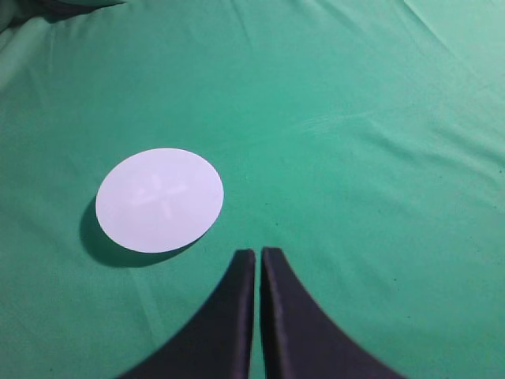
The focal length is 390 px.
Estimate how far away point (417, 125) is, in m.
0.401
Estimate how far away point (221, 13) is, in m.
0.576
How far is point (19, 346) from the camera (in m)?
0.304
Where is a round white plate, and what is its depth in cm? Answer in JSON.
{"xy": [160, 199], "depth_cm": 37.0}
